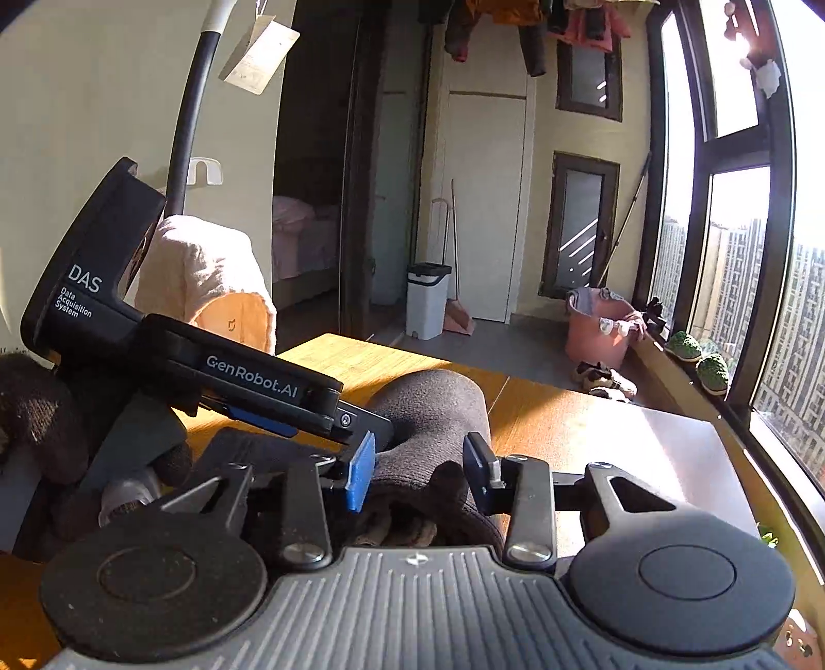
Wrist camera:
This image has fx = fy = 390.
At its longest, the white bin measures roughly 1.4 ft.
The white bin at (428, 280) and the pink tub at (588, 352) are 3.0 ft apart.
